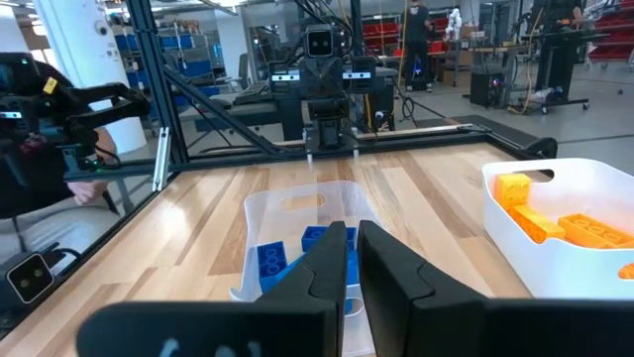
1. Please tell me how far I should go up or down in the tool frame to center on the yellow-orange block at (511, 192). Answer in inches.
down: 3.6 inches
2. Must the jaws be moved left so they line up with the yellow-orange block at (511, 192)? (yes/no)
no
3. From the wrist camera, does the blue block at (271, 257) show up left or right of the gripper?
left
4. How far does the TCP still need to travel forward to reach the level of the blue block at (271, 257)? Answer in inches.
8.2 inches
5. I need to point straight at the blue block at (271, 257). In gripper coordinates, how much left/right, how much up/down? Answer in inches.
left: 2.6 inches / down: 6.0 inches
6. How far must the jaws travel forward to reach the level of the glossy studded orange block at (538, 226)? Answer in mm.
208 millimeters
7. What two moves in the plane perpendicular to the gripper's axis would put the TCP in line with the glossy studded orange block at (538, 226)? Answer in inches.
right: 8.8 inches / down: 4.4 inches
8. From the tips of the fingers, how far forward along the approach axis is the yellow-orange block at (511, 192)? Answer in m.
0.252 meters
